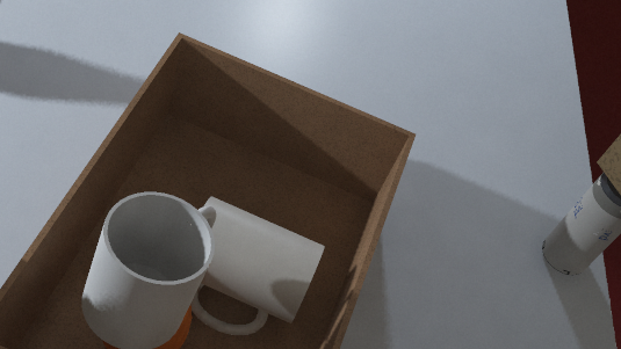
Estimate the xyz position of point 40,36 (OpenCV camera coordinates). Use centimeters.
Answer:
(-31.3, -16.0, 95.9)

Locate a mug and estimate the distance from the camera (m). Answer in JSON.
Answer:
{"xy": [257, 267], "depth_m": 0.741}

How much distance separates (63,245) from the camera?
0.73 meters

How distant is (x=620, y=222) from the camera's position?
85.7 cm

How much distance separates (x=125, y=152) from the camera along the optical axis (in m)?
0.82

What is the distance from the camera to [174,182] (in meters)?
0.88

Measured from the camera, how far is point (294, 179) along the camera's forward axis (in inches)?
36.34

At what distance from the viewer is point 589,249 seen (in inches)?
35.37

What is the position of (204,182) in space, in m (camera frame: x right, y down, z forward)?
(-0.112, 0.009, 0.889)

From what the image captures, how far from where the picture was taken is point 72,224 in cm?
73.6

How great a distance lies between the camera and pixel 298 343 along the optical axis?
2.633 ft
